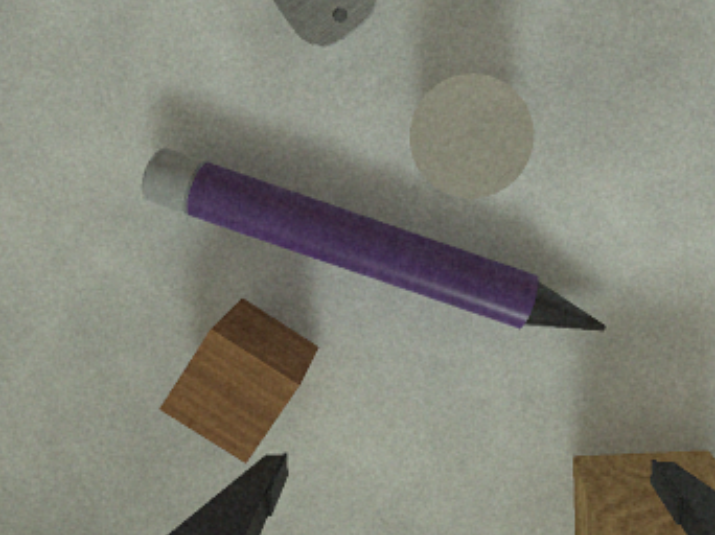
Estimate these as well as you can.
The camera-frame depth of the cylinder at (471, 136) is 135 mm.
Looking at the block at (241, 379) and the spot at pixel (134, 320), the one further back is the spot at pixel (134, 320).
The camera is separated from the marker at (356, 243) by 172 mm.
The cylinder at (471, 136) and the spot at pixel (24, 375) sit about 159 mm from each other.
